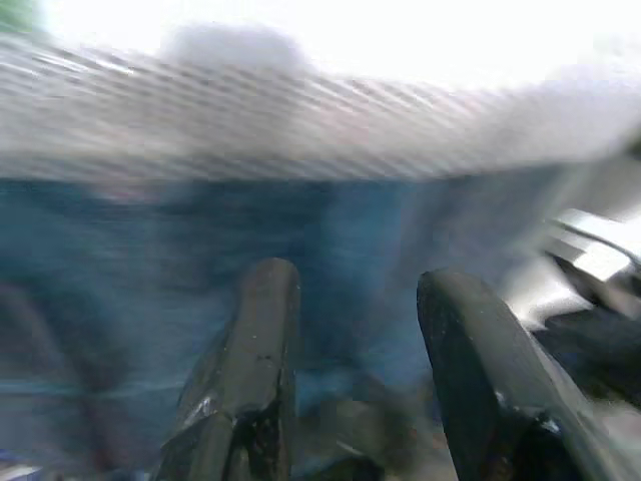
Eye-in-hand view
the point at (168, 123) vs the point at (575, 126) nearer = the point at (168, 123)
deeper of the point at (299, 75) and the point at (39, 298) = the point at (39, 298)
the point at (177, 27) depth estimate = 140 mm
